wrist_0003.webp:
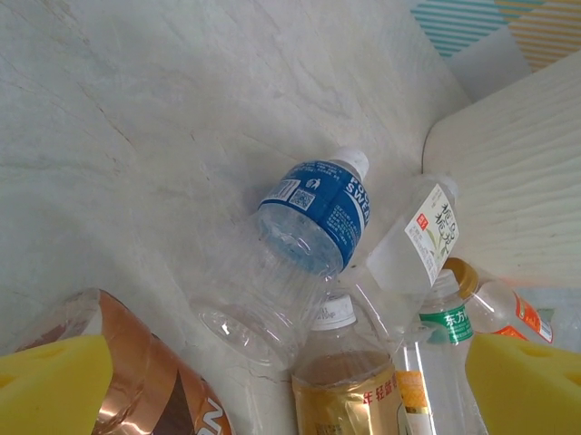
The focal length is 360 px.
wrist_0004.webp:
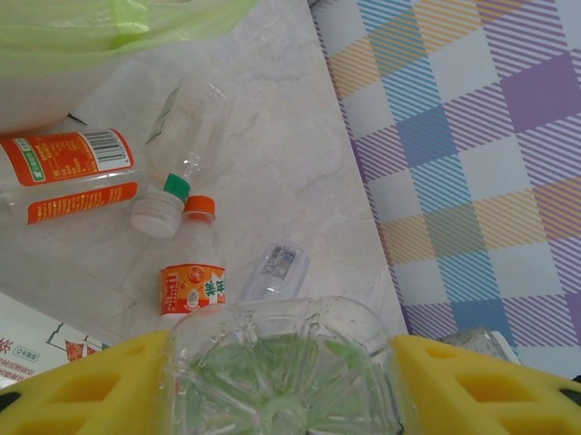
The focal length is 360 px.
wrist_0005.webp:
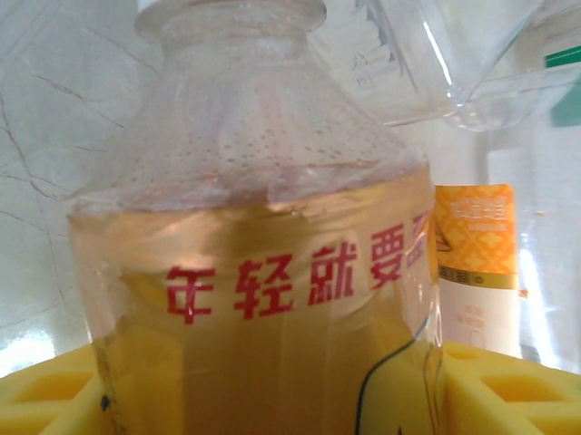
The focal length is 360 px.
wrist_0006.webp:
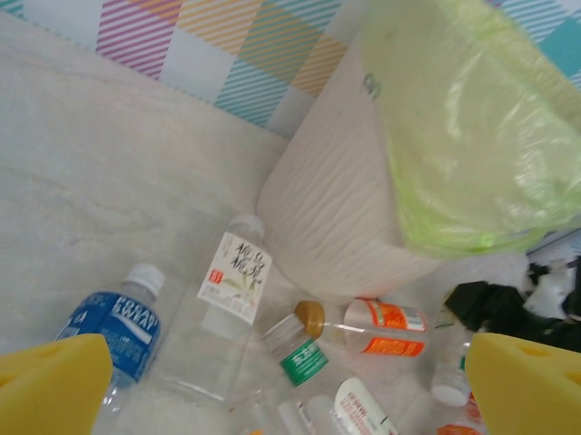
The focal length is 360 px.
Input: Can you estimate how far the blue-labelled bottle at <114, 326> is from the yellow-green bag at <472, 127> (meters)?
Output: 0.275
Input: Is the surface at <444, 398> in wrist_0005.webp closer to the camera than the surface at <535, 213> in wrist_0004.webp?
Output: Yes.
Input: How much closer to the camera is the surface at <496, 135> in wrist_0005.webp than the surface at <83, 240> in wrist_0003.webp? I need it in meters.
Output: 0.029
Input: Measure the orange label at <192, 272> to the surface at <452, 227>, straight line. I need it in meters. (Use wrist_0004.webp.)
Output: 0.507
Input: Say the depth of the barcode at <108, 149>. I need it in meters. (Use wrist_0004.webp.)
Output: 0.258
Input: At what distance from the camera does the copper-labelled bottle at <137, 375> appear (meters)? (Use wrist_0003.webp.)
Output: 0.127
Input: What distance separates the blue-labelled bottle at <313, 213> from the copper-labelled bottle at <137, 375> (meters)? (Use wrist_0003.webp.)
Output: 0.118
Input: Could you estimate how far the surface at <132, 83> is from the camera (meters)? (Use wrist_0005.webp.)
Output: 0.096
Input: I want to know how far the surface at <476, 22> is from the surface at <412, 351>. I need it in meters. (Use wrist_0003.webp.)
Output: 0.432
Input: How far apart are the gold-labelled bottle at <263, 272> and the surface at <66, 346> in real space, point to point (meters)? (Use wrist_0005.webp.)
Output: 0.081
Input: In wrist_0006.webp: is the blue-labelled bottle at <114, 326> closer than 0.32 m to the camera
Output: Yes.
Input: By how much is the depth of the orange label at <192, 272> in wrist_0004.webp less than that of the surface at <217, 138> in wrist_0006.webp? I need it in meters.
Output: 0.206
